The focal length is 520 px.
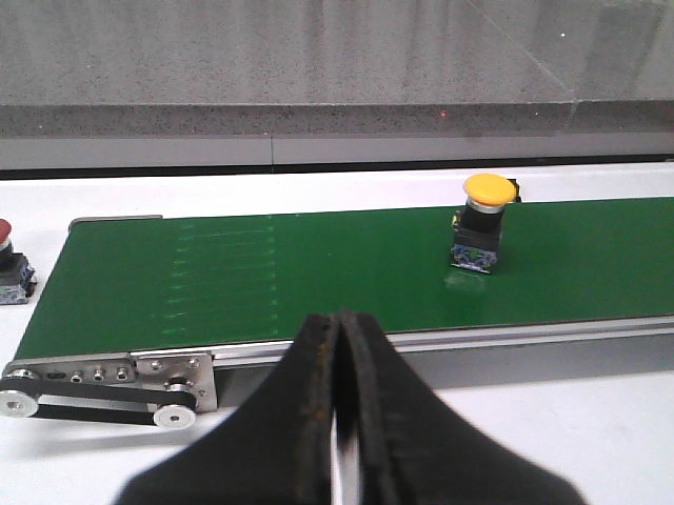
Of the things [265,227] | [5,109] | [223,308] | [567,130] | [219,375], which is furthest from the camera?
[567,130]

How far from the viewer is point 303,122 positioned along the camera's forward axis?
2.009 feet

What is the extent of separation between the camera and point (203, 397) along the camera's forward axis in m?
0.379

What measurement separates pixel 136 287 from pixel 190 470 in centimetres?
36.2

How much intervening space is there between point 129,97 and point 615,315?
0.533 metres

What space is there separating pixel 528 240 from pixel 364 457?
41.7cm

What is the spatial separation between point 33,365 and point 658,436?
1.452 ft

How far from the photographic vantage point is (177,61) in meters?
0.683

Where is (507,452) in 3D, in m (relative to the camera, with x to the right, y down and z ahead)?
(0.021, 0.028, 0.064)

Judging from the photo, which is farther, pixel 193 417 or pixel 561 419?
pixel 561 419

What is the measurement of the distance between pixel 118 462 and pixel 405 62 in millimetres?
585

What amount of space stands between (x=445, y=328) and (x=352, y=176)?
1.059ft

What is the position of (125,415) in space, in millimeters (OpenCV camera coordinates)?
(-142, 125, 349)

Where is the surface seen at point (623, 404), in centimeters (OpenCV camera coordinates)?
(22.4, 13.7, 40.7)

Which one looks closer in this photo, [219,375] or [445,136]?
[219,375]

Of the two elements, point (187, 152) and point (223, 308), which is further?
point (187, 152)

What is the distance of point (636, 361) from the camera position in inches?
17.35

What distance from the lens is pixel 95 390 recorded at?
33.3 centimetres

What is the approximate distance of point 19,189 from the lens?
0.605 meters

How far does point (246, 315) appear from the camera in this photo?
37.7 centimetres

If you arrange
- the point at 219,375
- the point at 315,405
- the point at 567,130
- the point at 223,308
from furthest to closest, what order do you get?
the point at 567,130, the point at 219,375, the point at 223,308, the point at 315,405

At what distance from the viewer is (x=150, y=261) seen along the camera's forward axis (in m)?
0.418

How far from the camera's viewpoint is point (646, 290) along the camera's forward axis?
0.406 meters
